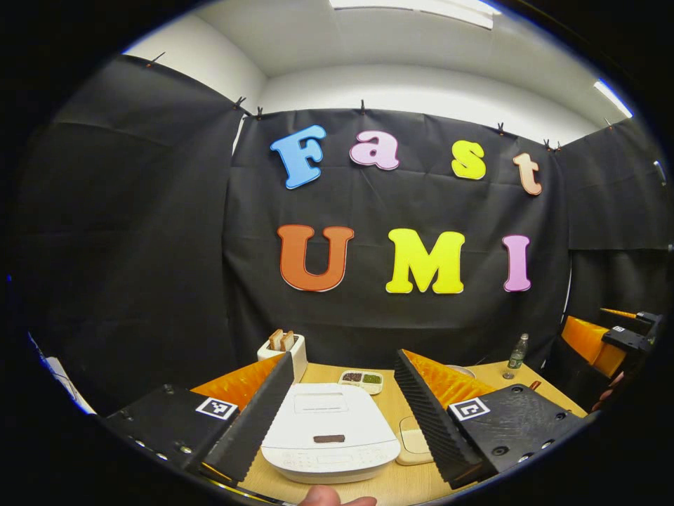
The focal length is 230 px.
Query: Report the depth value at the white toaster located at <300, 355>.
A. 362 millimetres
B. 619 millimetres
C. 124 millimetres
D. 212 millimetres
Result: B. 619 millimetres
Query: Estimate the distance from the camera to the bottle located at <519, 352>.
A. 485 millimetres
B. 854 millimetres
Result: A. 485 millimetres
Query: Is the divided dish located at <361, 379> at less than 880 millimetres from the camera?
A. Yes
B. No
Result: A. Yes
